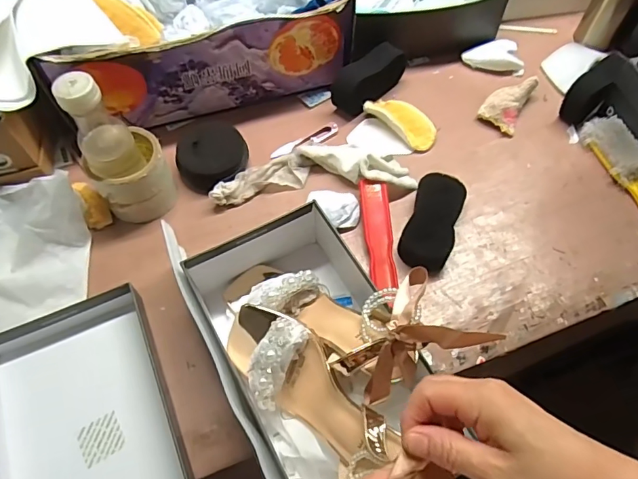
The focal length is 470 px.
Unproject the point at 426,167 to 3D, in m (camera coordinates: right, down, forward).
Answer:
(0.148, -0.100, 0.644)

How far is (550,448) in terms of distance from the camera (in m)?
0.258

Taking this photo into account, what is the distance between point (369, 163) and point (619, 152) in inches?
13.36

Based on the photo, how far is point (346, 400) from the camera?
42.1 cm

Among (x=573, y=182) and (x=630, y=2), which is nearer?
(x=573, y=182)

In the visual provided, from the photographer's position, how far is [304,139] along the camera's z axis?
659 millimetres

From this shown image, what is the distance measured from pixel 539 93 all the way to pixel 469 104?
109 millimetres

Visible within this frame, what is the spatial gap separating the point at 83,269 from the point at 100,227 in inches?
2.31

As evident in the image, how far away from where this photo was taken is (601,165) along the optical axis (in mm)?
636

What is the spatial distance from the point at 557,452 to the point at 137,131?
529mm

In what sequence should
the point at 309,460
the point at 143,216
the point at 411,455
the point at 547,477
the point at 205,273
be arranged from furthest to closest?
the point at 143,216 > the point at 205,273 > the point at 309,460 > the point at 411,455 > the point at 547,477

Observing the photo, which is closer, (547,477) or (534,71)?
(547,477)

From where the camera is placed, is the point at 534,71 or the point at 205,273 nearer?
the point at 205,273

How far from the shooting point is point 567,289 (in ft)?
1.773

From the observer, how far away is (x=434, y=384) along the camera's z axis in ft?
0.978

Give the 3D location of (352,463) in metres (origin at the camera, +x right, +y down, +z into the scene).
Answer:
(0.028, 0.189, 0.395)

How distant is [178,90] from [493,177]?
44.4 centimetres

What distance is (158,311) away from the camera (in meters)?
0.546

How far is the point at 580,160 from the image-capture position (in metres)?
0.649

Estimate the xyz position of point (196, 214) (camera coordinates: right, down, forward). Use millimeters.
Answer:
(-157, -33, 613)

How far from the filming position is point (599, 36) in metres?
0.743

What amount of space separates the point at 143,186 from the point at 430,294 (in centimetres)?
35.9

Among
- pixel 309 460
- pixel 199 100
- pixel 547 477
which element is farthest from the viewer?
pixel 199 100
